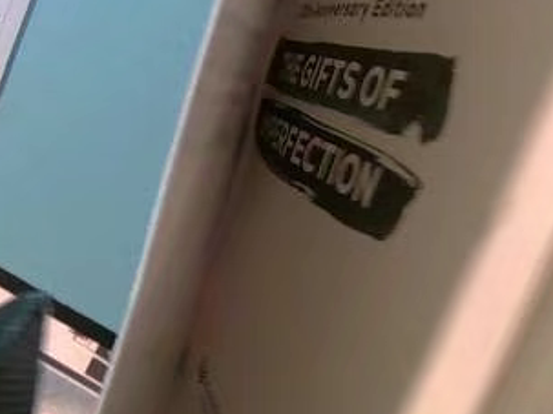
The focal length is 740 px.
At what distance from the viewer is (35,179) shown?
733 millimetres

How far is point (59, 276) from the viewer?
2.488ft

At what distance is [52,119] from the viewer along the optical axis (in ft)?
2.319

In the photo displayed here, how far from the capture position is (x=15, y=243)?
762 millimetres

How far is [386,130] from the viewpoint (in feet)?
0.302

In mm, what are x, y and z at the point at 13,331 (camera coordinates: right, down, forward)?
(-33, 15, 89)

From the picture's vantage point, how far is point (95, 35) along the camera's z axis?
67.2 centimetres

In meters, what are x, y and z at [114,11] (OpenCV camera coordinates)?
(-0.147, -0.176, 0.661)

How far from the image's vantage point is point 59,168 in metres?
0.723

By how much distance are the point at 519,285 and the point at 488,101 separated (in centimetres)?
2.4

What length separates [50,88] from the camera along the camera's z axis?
2.291ft
